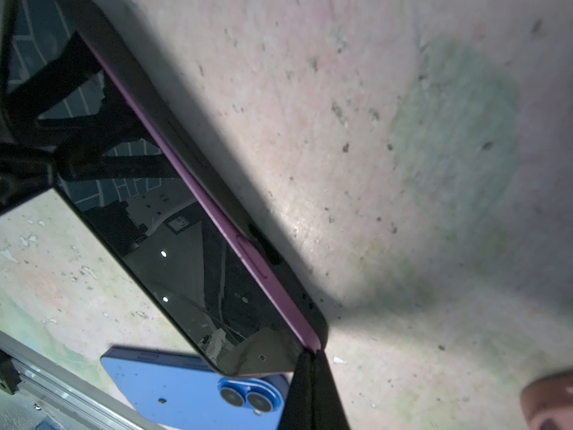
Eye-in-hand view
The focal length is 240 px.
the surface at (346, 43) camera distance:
63 millimetres
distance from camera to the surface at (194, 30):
77 millimetres
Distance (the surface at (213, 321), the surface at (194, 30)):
104 millimetres
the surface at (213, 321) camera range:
114 millimetres
